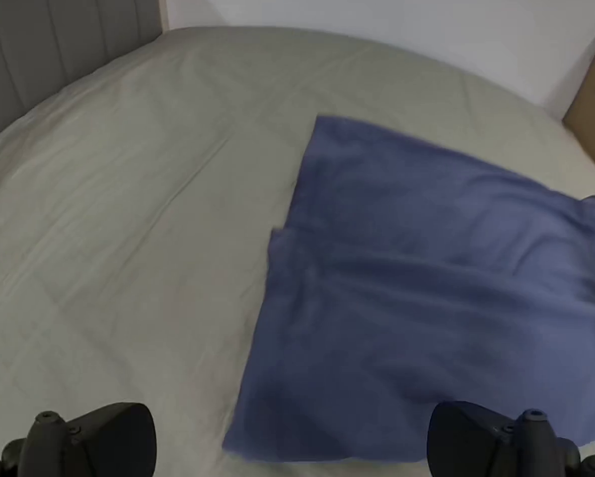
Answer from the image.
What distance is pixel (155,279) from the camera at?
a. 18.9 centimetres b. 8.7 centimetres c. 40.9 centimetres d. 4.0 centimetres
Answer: a
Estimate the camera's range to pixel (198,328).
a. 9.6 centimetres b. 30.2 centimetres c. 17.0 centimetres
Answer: c
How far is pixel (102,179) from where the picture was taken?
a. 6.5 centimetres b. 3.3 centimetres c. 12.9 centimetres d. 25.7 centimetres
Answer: d
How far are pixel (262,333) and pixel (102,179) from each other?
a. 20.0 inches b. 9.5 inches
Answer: b
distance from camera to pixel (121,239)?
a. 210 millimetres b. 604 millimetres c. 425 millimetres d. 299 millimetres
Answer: a
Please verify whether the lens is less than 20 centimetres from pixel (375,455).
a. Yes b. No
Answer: a
